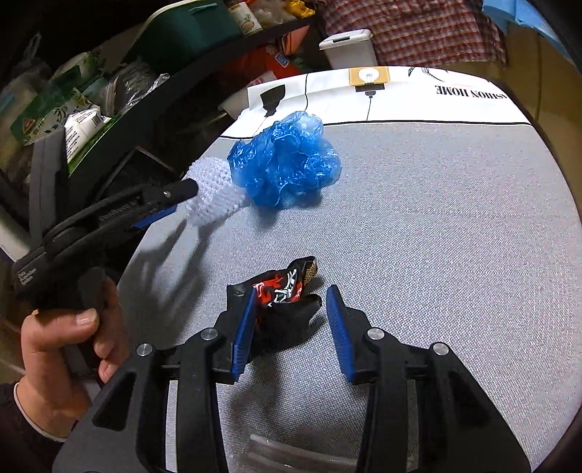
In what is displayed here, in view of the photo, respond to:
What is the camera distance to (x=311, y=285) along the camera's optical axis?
137 millimetres

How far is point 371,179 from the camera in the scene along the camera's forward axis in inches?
6.46

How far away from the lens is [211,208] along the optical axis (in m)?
0.20

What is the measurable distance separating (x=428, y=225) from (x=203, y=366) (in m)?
0.14

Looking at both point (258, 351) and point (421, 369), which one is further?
point (258, 351)

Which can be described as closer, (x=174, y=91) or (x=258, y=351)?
(x=258, y=351)

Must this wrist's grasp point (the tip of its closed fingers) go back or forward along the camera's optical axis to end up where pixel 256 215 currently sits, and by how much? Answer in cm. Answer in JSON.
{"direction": "forward", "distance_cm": 6.5}

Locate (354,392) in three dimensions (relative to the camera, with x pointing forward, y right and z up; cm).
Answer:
(9.1, 3.2, -7.9)

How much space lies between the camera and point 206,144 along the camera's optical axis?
502mm

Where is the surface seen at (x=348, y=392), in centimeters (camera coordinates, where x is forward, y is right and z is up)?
(9.3, 3.0, -8.0)

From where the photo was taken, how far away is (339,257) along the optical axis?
0.14 meters

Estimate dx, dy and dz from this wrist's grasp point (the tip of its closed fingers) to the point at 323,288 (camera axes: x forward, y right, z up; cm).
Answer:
(0.3, 1.9, 0.6)

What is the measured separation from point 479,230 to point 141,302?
1.019 ft

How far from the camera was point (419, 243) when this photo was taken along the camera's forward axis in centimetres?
12.0

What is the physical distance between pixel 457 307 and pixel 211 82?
0.64 m

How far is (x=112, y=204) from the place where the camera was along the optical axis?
0.338 feet

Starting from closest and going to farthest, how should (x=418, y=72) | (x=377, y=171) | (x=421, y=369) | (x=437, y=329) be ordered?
(x=421, y=369)
(x=437, y=329)
(x=377, y=171)
(x=418, y=72)

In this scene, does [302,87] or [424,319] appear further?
[302,87]

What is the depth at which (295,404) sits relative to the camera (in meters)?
0.10

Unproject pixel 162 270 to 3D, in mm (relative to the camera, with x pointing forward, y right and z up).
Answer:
(212, -140, -34)

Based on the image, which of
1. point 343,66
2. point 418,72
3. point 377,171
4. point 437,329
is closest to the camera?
point 437,329

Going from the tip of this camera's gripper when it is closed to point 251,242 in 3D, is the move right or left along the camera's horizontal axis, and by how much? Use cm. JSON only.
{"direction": "left", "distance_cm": 3.3}

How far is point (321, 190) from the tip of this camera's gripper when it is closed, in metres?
0.09

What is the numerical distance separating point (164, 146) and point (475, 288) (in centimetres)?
56.2

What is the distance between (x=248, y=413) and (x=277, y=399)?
2.3 centimetres

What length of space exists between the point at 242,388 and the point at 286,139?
179 millimetres

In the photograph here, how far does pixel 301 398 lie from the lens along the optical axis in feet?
0.33
